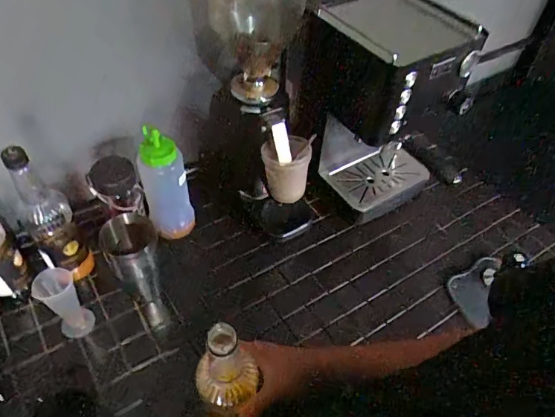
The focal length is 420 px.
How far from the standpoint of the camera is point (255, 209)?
2.869 feet

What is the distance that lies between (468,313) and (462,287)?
2.21 inches

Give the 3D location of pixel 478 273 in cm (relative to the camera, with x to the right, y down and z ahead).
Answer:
(39.6, 12.8, 82.3)

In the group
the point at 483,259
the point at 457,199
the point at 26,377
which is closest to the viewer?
the point at 26,377

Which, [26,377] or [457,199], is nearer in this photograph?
[26,377]

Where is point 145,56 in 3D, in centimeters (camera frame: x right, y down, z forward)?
(-22.4, -25.7, 71.0)

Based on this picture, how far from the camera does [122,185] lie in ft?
2.358

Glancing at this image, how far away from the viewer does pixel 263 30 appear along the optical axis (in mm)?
724

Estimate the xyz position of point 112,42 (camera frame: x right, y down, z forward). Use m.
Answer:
(-0.279, -0.281, 0.707)

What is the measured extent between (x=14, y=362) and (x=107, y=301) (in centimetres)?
16.5

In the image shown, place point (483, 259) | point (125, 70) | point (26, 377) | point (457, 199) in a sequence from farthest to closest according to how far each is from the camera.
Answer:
point (457, 199), point (483, 259), point (125, 70), point (26, 377)

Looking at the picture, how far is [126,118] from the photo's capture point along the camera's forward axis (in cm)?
80.5

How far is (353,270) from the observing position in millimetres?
822

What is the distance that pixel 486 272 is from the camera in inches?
32.32

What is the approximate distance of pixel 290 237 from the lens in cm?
85.4

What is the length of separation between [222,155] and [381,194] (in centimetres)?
34.4

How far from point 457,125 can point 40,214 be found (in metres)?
0.764

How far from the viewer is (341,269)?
0.834m

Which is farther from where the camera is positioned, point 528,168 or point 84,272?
point 528,168

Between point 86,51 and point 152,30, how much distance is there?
134 mm

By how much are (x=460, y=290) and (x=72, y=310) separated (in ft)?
2.256

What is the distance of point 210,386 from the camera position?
51.4 cm
